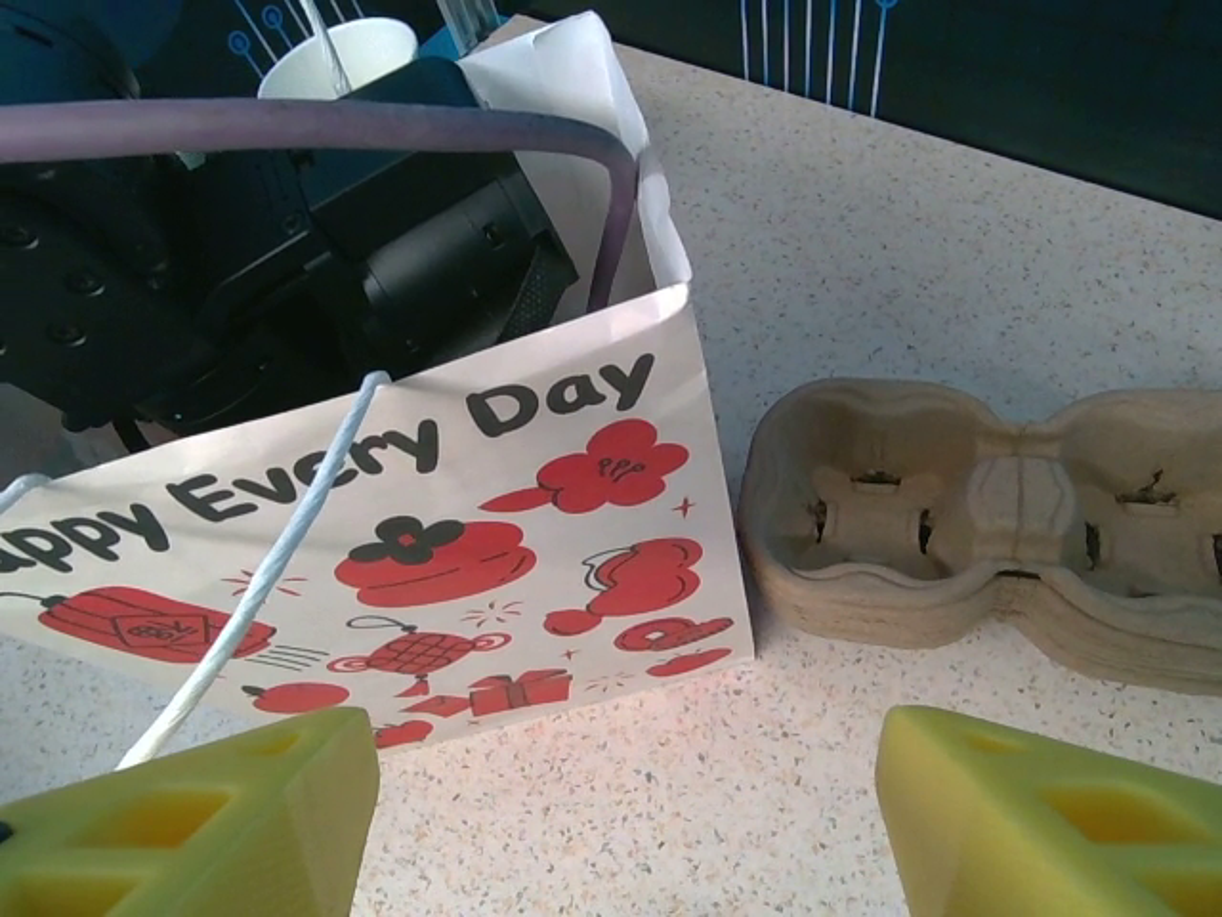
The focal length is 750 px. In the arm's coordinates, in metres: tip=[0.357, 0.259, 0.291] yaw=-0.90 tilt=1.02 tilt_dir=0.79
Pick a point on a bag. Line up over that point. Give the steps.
Bag: pixel (520, 553)
Spot straight below the gripper: (747, 868)
Offset right in the picture ≈ -0.051 m
Offset up in the picture ≈ 0.075 m
Picture right, in the arm's axes = (cos(yaw), sin(yaw)) = (cos(-0.90), sin(-0.90)) = (0.622, -0.783)
Picture up, in the arm's axes = (-sin(yaw), cos(yaw)) = (0.783, 0.622)
Move = offset right × picture right + offset up × picture up = -0.051 × (0.622, -0.783) + 0.075 × (0.783, 0.622) = (0.027, 0.087) m
Target = tip + move = (0.357, 0.259) + (0.027, 0.087) = (0.384, 0.346) m
Distance to move = √(0.027² + 0.087²) = 0.091 m
Already lined up (within 0.02 m)? 0.091 ≥ 0.02, so no
